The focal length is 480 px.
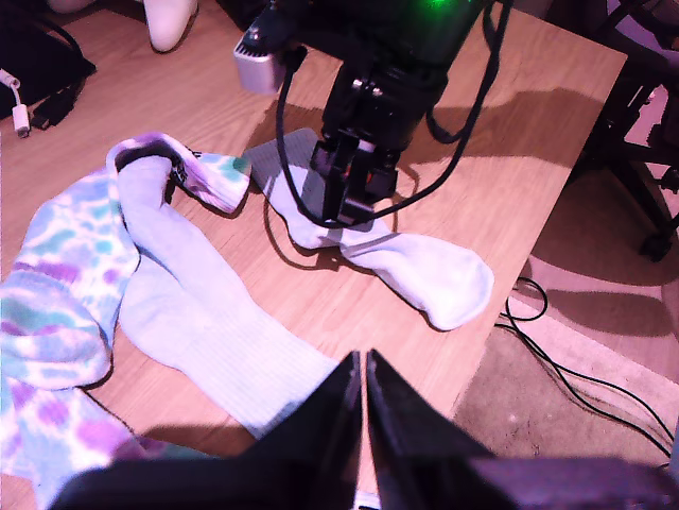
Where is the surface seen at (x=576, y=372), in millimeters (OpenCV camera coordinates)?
(558, 271, 1172)

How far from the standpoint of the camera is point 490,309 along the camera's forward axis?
363 millimetres

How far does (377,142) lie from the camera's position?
0.283 m

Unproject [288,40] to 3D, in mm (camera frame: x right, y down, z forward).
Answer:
(-31, -116, 256)

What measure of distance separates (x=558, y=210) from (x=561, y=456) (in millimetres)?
746

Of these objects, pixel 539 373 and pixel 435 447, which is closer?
pixel 435 447

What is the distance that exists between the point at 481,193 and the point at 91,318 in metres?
0.324

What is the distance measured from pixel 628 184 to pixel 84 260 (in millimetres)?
1624

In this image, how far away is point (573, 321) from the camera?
126.0 centimetres

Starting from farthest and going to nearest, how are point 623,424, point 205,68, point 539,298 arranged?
1. point 539,298
2. point 623,424
3. point 205,68

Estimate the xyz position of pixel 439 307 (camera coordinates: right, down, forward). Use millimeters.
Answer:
(66, 33, 340)

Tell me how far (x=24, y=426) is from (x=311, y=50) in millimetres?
441

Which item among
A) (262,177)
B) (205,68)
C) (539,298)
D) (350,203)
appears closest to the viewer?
(350,203)

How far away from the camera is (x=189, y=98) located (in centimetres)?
46.1

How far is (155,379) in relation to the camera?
0.303 metres

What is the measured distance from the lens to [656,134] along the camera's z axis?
56.94 inches

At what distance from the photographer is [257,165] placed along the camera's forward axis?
0.406 meters

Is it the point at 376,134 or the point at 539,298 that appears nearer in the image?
the point at 376,134

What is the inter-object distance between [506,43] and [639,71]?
2.559 ft

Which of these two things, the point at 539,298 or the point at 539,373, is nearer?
the point at 539,373

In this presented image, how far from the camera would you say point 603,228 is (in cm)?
146.4

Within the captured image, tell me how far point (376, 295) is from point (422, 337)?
0.046m

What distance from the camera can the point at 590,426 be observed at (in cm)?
110.0
